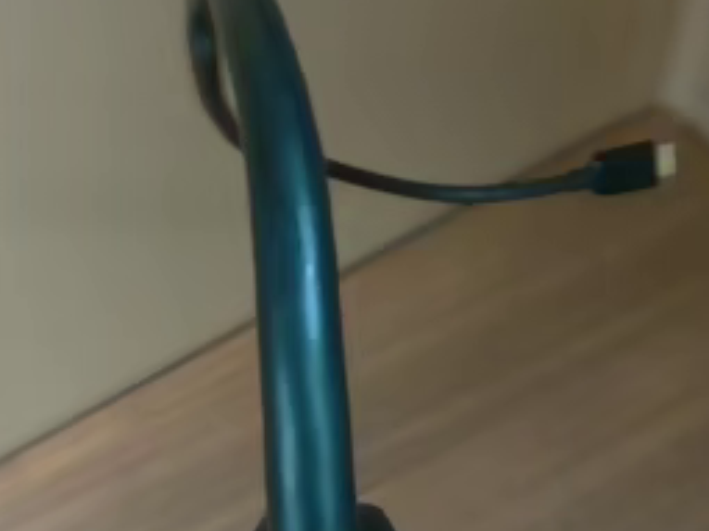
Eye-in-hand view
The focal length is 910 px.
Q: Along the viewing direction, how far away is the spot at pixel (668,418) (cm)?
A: approximately 51.6 centimeters
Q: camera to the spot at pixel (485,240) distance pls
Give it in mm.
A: approximately 594 millimeters
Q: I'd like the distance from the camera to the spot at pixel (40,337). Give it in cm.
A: approximately 49.4 centimeters
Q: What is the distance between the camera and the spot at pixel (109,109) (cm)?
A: approximately 40.0 centimeters
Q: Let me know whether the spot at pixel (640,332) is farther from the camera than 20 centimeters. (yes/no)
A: yes
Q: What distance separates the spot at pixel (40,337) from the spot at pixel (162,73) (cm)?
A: approximately 18.0 centimeters
